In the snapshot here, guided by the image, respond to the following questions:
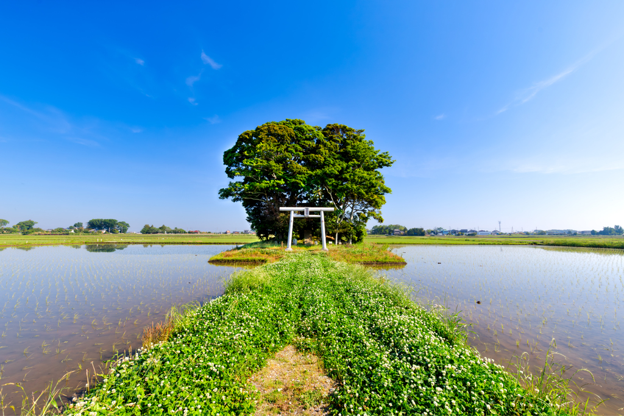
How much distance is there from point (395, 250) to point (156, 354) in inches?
1303

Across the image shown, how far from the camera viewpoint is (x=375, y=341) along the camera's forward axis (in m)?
5.37

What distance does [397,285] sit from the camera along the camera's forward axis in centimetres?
946

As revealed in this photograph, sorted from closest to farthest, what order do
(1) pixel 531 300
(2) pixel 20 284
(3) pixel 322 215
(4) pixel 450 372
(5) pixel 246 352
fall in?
(4) pixel 450 372, (5) pixel 246 352, (1) pixel 531 300, (2) pixel 20 284, (3) pixel 322 215

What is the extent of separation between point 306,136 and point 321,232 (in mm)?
12455

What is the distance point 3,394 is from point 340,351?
22.7 ft

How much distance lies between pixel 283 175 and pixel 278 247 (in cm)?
841

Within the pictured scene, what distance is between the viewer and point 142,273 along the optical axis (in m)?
16.3

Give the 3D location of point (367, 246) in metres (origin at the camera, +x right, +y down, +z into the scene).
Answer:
(6.37, 4.45, 25.94)

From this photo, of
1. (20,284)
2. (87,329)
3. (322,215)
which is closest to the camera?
(87,329)

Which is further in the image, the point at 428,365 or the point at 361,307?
the point at 361,307

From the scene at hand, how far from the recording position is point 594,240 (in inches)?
1935

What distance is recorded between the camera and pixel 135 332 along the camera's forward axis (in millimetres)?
7309

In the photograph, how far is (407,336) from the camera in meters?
5.19

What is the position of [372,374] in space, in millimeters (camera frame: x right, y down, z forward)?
(1095, 3005, 4102)

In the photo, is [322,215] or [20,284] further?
[322,215]

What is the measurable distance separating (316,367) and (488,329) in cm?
639

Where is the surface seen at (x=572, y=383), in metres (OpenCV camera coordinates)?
(5.88, 3.96, 5.13)

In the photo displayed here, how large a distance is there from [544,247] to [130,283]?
2388 inches

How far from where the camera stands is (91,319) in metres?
8.29

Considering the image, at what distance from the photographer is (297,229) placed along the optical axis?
30.5 meters

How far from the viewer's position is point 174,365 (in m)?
4.14

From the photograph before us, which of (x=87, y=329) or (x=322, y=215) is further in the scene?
(x=322, y=215)
